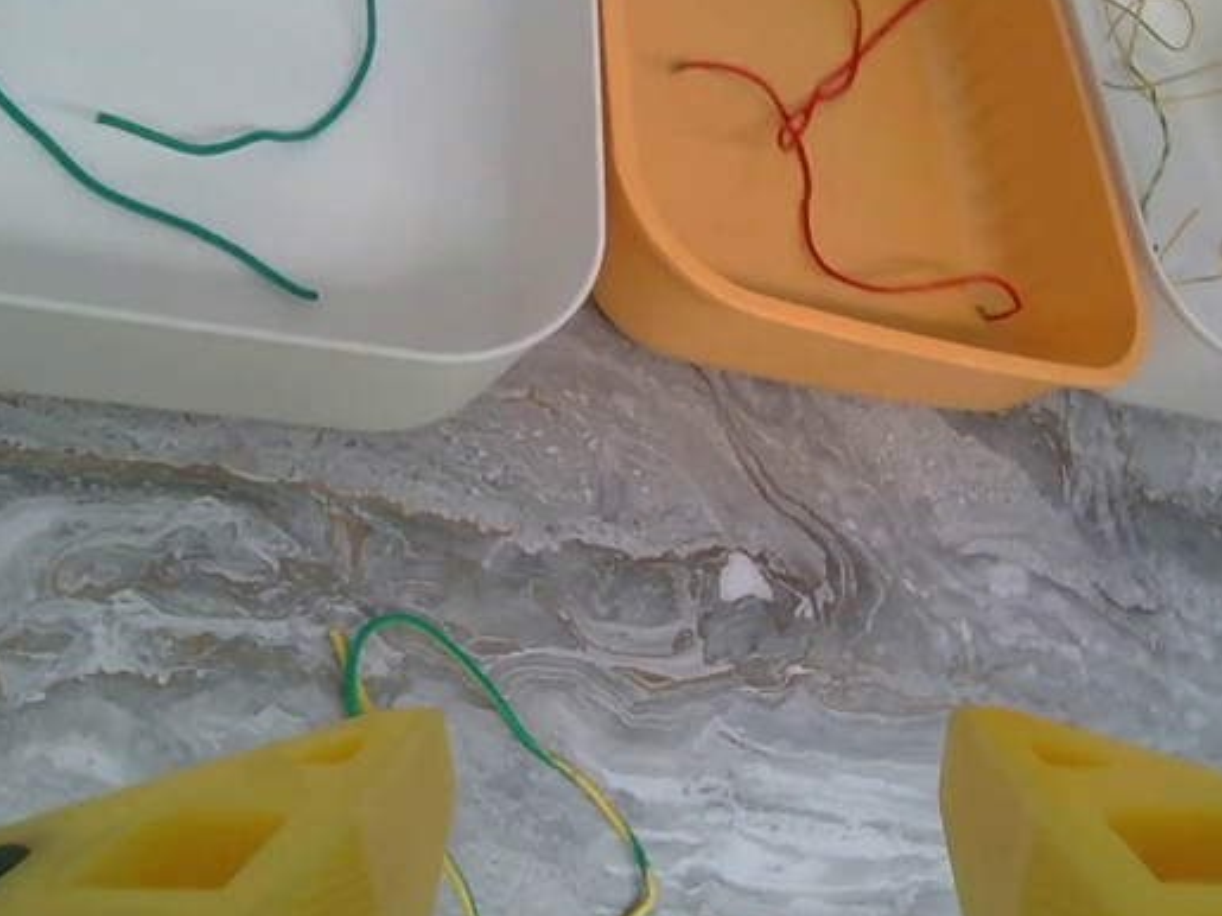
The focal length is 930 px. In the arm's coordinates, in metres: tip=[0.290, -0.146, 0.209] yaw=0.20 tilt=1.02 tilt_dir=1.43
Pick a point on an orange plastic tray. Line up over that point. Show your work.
Orange plastic tray: at (959, 160)
Spot straight below the gripper: (351, 841)
Error right in the image ≈ 0.243 m
Error up in the image ≈ 0.321 m
Image right, in the arm's axes = (cos(yaw), sin(yaw)) = (cos(0.20), sin(0.20)) = (0.980, 0.199)
Image up, in the arm's axes = (-sin(yaw), cos(yaw)) = (-0.199, 0.980)
Move = error right × image right + error up × image up = 0.243 × (0.980, 0.199) + 0.321 × (-0.199, 0.980) = (0.174, 0.363) m
New position = tip + move = (0.290, -0.146) + (0.174, 0.363) = (0.464, 0.217) m
Distance to move = √(0.174² + 0.363²) = 0.403 m
Lined up already (within 0.02 m)? 0.403 ≥ 0.02, so no
